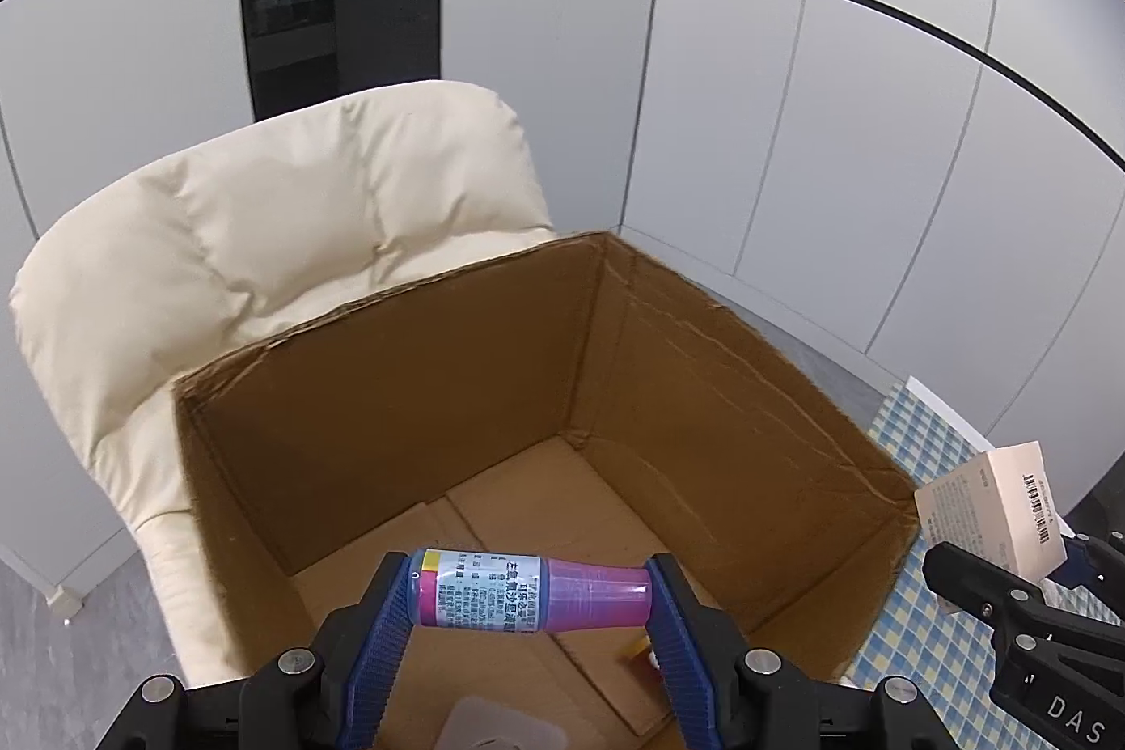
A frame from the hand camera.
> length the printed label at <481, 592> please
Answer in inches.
1.0 in
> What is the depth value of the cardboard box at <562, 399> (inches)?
17.5 in
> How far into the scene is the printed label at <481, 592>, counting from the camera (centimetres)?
10.6 cm
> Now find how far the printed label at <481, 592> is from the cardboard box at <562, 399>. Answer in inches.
13.7 in
